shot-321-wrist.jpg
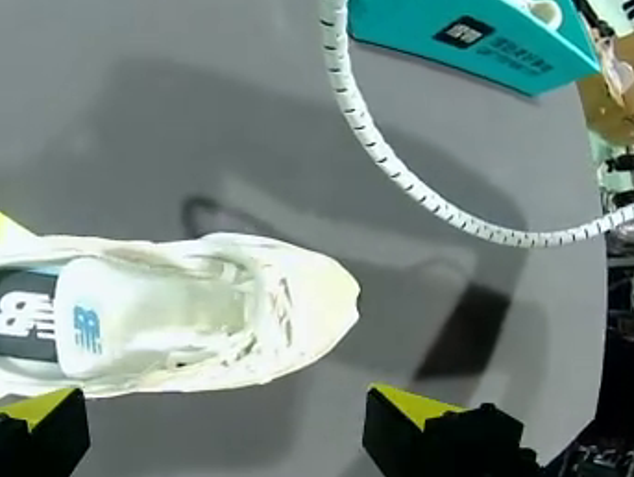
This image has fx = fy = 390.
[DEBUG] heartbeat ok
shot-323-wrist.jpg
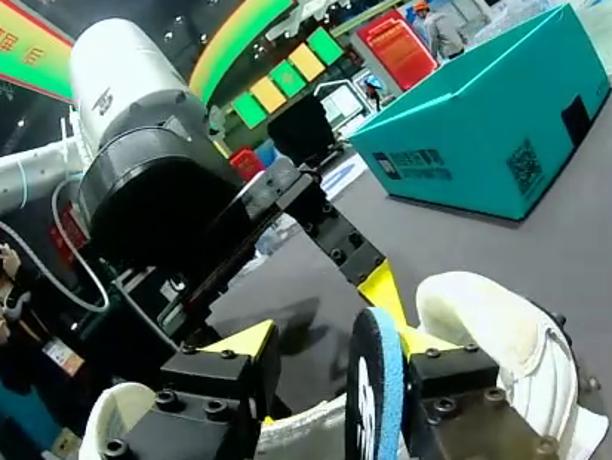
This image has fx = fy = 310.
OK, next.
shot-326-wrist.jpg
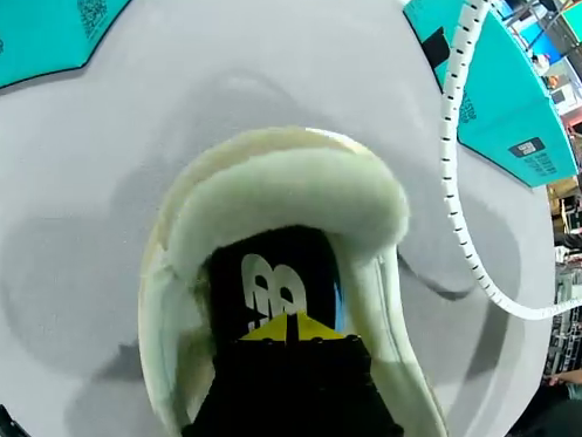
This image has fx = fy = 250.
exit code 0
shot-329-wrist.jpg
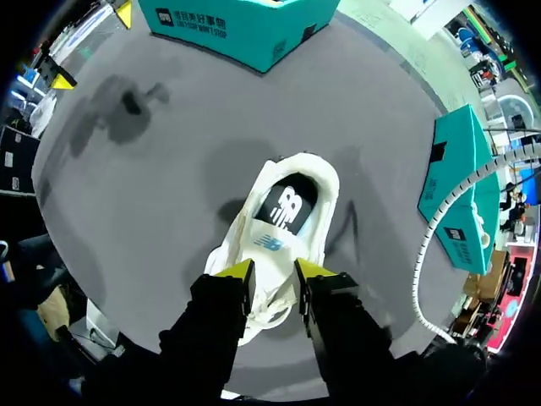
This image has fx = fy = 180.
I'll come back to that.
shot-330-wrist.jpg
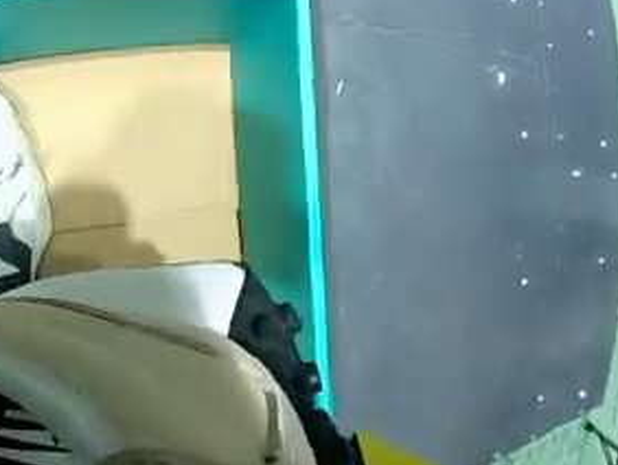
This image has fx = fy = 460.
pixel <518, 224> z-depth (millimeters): 1510
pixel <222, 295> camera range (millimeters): 125
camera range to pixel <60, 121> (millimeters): 327
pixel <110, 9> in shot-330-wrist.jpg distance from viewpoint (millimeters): 256
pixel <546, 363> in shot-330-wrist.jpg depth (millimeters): 1676
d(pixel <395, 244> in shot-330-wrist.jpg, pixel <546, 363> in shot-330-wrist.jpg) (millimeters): 945
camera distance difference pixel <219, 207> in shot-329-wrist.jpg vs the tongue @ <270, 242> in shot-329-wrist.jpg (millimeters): 68
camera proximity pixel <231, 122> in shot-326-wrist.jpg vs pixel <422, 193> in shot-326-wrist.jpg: pixel <231, 122> in shot-326-wrist.jpg
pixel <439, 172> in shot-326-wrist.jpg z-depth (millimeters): 221
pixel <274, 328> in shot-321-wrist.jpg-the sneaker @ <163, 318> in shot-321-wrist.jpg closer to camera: sneaker @ <163, 318> in shot-321-wrist.jpg
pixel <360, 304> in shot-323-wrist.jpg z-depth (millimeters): 360
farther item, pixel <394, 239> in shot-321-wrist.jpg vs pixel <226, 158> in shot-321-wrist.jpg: pixel <394, 239> in shot-321-wrist.jpg
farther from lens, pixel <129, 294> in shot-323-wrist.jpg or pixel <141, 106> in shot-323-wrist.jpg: pixel <129, 294> in shot-323-wrist.jpg
